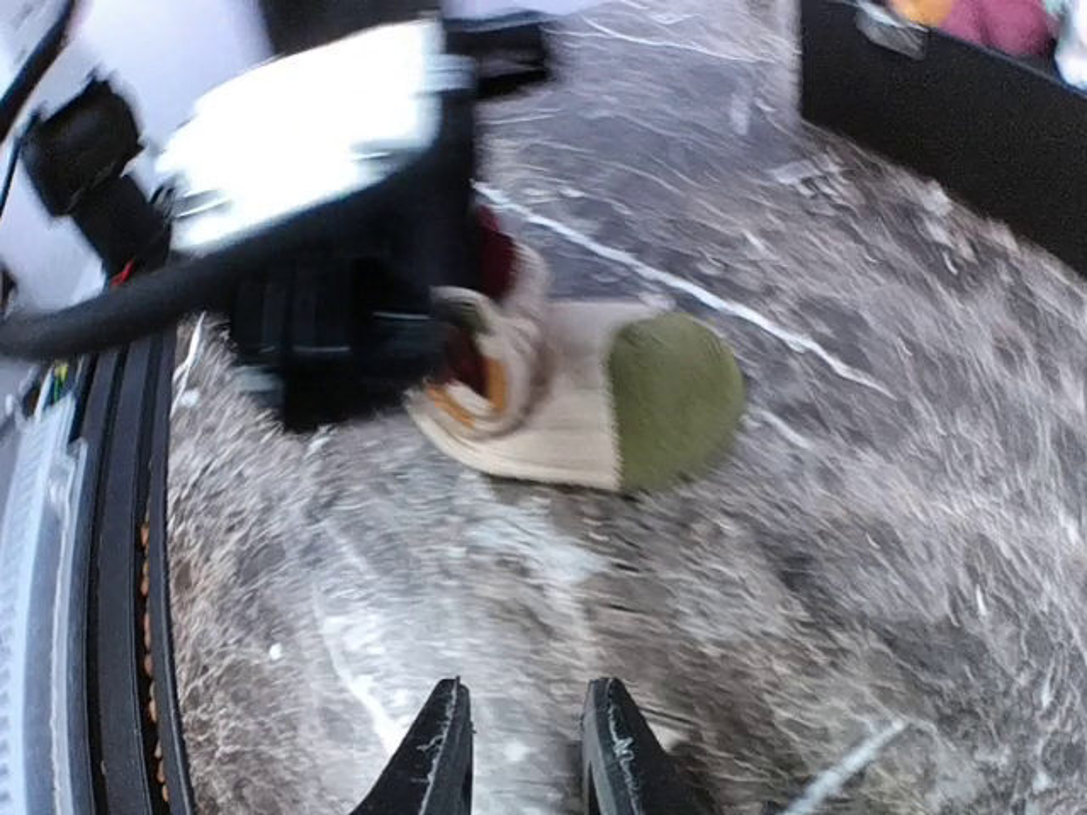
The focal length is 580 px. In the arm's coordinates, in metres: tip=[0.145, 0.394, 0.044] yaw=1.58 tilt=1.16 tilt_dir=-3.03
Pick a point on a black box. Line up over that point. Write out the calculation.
Black box: at (987, 123)
Spot straight below the gripper: (566, 734)
Offset right in the image ≈ 0.195 m
Offset up in the image ≈ 0.176 m
Image right, in the arm's axes = (cos(yaw), sin(yaw)) = (cos(1.58), sin(1.58)) = (-0.009, 1.000)
Image up, in the arm's axes = (-sin(yaw), cos(yaw)) = (-1.000, -0.009)
Move = offset right · image right + offset up · image up = 0.195 · (-0.009, 1.000) + 0.176 · (-1.000, -0.009) = (-0.178, 0.193) m
New position = tip + move = (0.145, 0.394) + (-0.178, 0.193) = (-0.033, 0.587) m
Length of the move = √((-0.178)² + 0.193²) = 0.263 m
Lined up before moving (within 0.02 m)? 0.263 ≥ 0.02, so no
